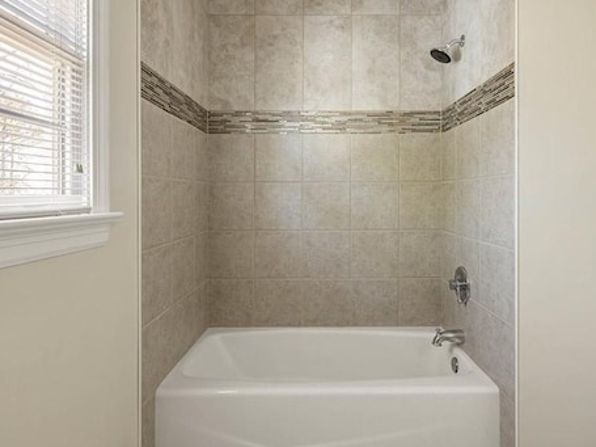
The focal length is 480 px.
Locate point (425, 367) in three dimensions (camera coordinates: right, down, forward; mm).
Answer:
(712, 805, 2667)

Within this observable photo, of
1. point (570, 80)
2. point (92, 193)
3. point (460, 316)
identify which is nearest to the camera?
point (92, 193)

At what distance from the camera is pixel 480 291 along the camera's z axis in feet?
7.39

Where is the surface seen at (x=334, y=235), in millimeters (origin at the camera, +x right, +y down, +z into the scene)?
(224, 70, 2890)

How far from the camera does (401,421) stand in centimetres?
204

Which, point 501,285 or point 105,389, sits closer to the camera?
point 105,389

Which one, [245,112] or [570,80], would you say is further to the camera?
[245,112]

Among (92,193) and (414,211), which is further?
(414,211)

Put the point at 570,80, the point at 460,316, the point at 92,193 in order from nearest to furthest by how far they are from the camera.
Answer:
the point at 92,193
the point at 570,80
the point at 460,316

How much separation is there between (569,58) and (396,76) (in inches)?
45.0

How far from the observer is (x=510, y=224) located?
1920mm

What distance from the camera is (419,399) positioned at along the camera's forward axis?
2027 mm

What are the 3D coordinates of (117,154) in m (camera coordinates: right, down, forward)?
(-0.62, -0.24, 1.65)

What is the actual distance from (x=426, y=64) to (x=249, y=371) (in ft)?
6.84

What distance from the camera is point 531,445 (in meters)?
1.89

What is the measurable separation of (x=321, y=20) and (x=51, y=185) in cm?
203

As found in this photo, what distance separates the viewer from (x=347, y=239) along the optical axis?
289 centimetres

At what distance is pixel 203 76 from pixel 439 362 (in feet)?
6.80

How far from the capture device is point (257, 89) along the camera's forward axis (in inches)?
112

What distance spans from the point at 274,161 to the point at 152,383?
1430mm

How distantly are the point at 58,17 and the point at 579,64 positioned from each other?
182cm

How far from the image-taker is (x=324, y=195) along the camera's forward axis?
2.88 metres

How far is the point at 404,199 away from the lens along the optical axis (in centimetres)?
287
